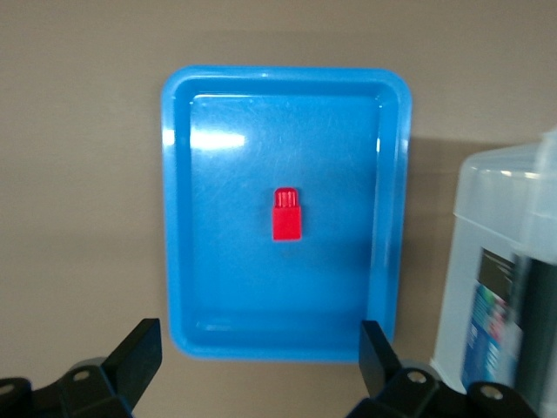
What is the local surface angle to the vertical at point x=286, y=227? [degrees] About 89°.
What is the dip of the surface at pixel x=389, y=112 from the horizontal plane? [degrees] About 65°.
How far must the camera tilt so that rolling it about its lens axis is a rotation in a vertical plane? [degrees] About 81°.
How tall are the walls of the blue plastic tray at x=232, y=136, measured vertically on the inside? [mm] About 27 mm.
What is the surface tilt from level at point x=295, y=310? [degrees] About 1°.
